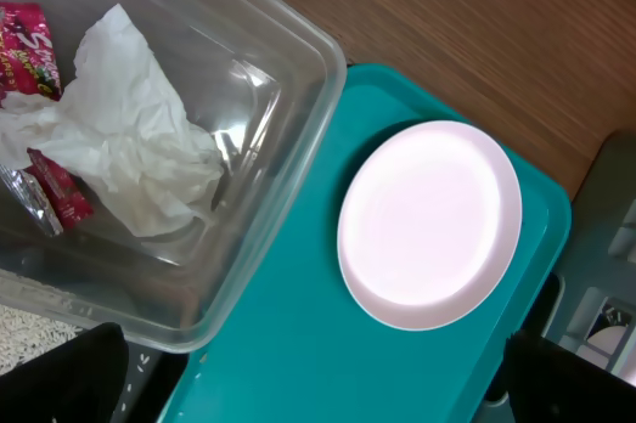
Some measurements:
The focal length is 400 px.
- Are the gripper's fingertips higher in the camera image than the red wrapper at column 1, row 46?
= No
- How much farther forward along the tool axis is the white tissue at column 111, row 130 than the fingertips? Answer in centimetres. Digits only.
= 16.4
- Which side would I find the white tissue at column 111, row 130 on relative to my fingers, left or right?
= left
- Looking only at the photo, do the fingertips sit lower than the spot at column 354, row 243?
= Yes
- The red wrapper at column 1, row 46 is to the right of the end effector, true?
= No
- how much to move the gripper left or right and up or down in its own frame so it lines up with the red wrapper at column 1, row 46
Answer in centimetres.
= left: 18.0, up: 5.5
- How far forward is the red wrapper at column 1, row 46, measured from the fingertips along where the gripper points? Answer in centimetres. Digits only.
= 16.9
